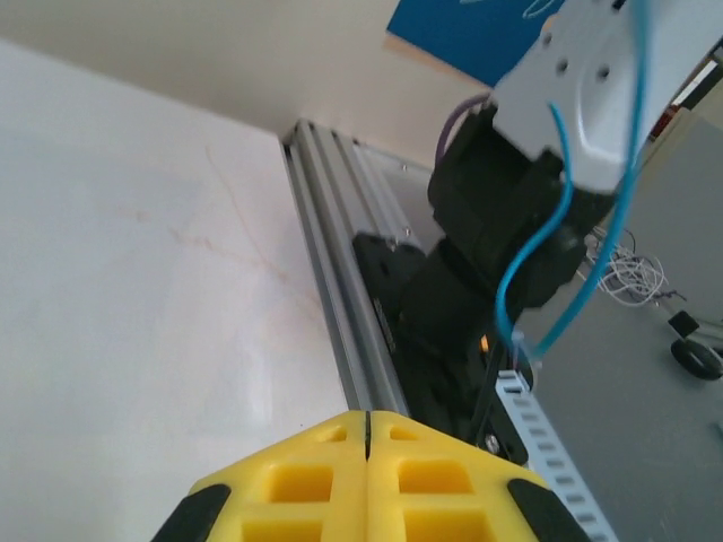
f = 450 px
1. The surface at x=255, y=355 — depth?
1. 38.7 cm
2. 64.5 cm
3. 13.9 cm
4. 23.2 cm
4. 23.2 cm
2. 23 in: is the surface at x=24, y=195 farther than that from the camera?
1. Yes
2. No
2. No
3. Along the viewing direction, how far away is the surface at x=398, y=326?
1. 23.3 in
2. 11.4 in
2. 11.4 in
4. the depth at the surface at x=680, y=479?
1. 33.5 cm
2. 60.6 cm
1. 33.5 cm
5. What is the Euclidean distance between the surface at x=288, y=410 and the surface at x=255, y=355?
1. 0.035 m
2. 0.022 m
1. 0.035 m
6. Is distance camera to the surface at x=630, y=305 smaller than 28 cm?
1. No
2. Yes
1. No
